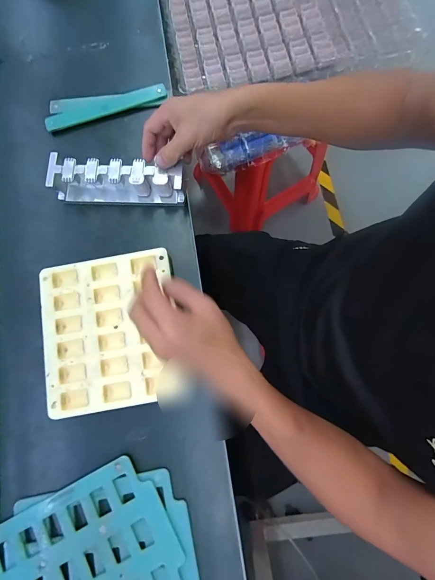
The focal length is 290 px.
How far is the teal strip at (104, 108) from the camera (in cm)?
46.6
